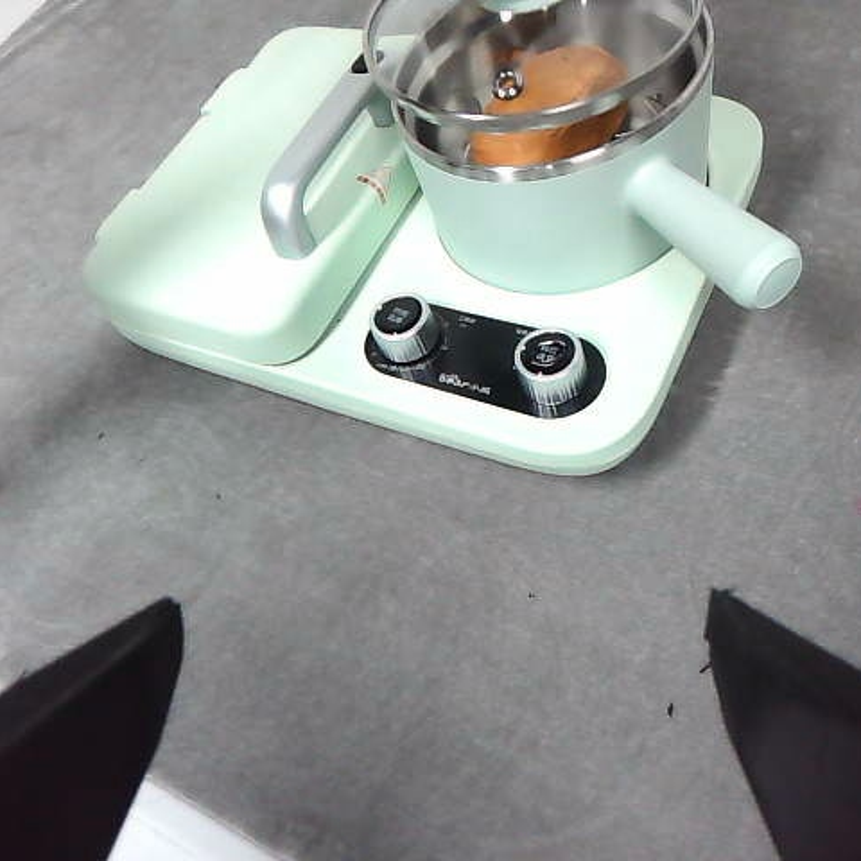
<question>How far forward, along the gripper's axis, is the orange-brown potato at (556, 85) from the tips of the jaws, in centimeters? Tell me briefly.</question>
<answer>Still 31.2 cm.</answer>
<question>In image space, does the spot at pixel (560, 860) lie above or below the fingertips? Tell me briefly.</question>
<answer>In the 2D image, the spot at pixel (560, 860) is below the fingertips.</answer>
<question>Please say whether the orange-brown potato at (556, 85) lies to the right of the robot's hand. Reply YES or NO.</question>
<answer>YES.</answer>
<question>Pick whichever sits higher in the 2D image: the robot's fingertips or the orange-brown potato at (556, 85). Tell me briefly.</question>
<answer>In the 2D image, the orange-brown potato at (556, 85) appears higher than the robot's fingertips.</answer>
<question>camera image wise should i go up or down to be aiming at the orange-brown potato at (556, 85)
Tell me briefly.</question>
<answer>That's a move up.</answer>
